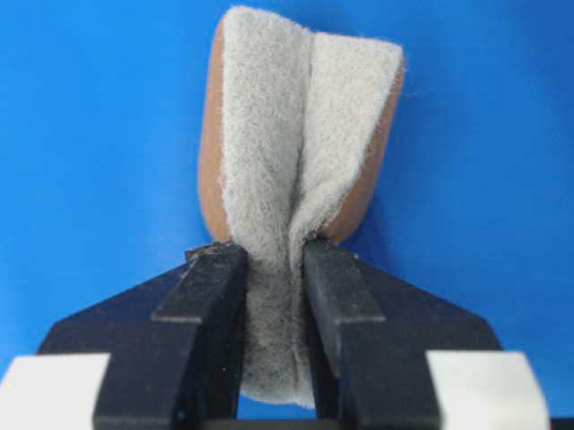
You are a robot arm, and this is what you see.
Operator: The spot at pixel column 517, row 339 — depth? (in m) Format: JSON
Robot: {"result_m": 0.171}
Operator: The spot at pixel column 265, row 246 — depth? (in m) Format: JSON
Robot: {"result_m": 0.145}
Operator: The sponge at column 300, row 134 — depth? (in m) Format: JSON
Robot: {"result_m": 0.157}
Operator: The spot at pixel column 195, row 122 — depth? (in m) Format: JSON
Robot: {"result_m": 0.170}
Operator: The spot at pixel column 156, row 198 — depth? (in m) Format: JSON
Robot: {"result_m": 0.168}
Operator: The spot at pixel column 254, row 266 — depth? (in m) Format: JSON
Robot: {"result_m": 0.145}
